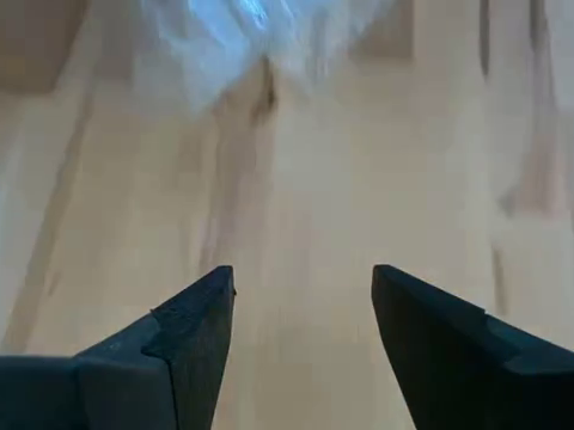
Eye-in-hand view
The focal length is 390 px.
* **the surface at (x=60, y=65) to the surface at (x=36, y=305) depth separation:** 55 mm
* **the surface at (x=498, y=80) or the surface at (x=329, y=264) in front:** the surface at (x=329, y=264)
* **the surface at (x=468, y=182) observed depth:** 255 mm
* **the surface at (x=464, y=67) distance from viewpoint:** 287 mm
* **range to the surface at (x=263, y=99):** 272 mm
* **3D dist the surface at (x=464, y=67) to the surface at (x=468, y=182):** 92 mm
